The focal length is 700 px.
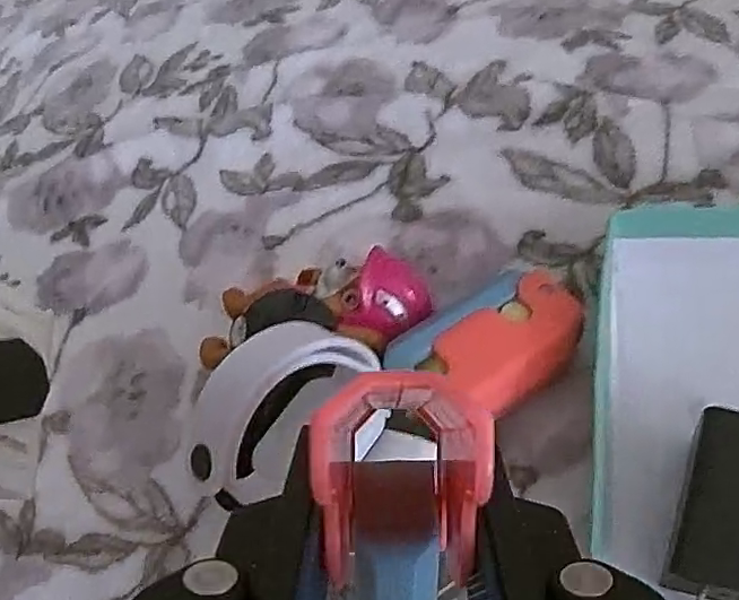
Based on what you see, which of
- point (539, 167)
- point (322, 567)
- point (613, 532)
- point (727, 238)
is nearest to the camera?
point (322, 567)

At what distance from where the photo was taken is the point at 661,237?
234mm

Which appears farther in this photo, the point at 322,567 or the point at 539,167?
the point at 539,167

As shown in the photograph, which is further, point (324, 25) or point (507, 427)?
point (324, 25)

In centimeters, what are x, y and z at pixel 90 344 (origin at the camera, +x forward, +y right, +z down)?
(29.6, -12.6, 2.1)

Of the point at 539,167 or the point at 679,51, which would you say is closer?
the point at 539,167

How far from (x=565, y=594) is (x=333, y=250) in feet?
0.75

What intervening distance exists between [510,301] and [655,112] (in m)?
0.13

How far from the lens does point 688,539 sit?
16.6 cm

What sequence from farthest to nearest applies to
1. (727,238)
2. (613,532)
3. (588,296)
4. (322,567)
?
(588,296) > (727,238) > (613,532) > (322,567)

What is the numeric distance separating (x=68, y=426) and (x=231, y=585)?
0.22m

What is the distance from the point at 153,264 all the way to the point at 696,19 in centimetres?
31.4

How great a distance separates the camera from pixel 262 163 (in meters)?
0.34

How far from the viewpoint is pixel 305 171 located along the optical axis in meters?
0.33

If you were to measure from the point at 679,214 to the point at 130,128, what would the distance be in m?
0.31

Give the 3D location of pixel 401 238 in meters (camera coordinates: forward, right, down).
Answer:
(0.289, 0.013, -0.025)

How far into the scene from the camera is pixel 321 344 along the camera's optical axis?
0.629 ft

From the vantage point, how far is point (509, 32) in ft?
1.17

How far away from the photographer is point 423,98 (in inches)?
12.73

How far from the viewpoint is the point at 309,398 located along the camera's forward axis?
20.0 cm

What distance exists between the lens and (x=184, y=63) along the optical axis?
1.373ft

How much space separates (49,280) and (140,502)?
14.2cm

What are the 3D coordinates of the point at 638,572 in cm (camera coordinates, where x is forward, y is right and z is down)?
(18.7, 8.0, 8.3)
